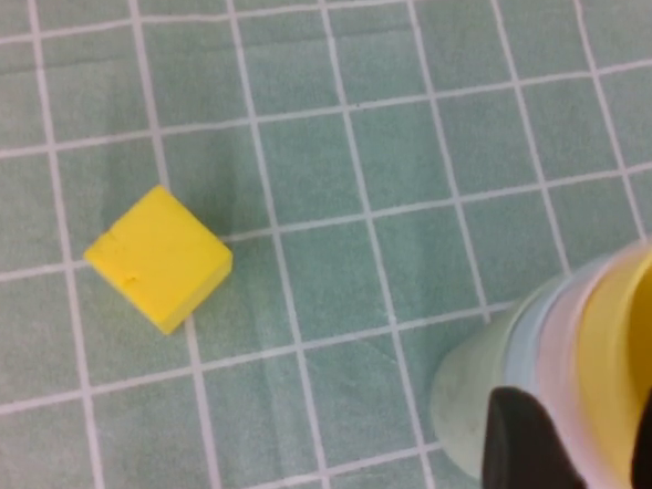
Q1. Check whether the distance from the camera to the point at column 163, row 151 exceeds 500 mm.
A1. Nope

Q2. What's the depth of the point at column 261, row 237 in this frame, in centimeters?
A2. 28.6 cm

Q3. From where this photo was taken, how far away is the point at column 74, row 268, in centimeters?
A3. 27.0 cm

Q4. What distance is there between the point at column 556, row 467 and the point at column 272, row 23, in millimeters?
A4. 263 mm

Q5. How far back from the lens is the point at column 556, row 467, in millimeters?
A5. 86 mm

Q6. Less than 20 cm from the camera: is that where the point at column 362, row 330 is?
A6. Nope

